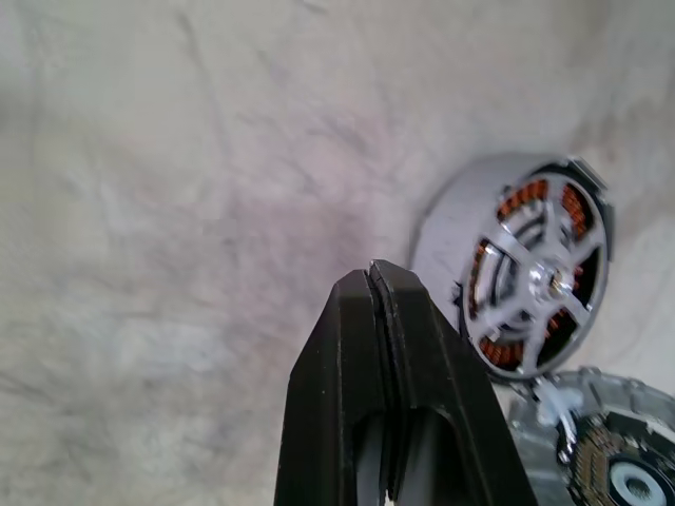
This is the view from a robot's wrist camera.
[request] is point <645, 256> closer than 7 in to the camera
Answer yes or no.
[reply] no
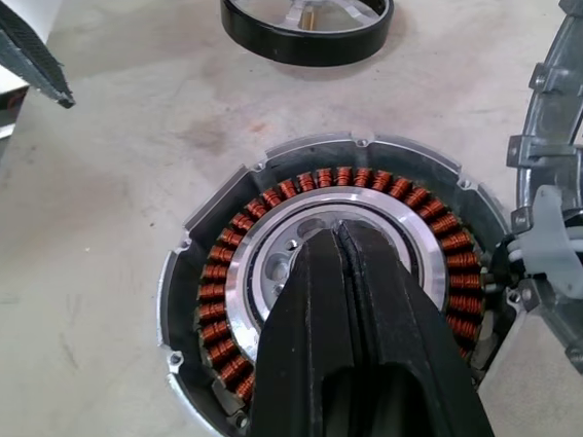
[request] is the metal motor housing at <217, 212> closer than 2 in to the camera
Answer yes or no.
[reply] no
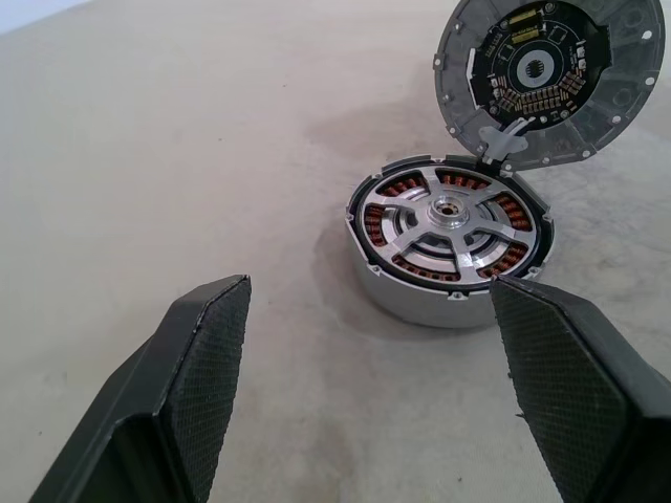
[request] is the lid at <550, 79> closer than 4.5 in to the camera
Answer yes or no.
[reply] no
